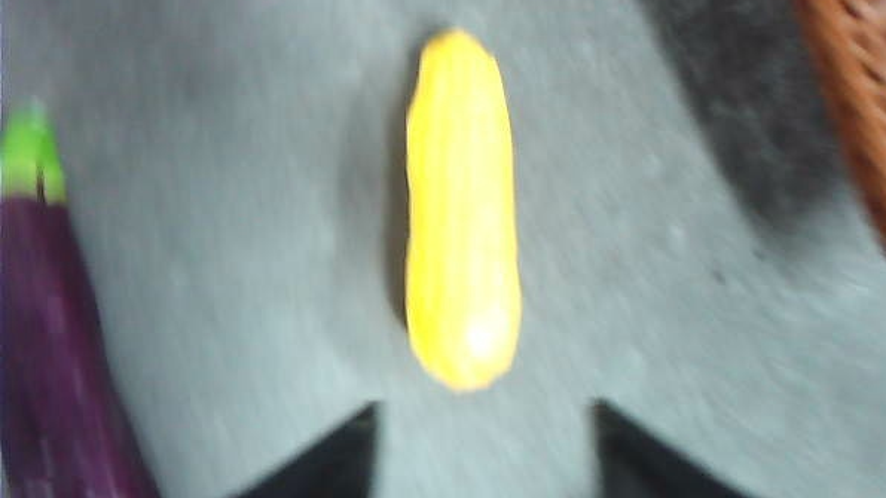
> The yellow vegetable or the eggplant: which is farther from the fingertips of the gripper?
eggplant
> For the basket near (x=885, y=94), the stationary target, which direction must the yellow vegetable be moved horizontally in the image?
right
> Assuming the basket near (x=885, y=94) stays put, should the yellow vegetable be carried down or up in the picture to reach it?
up
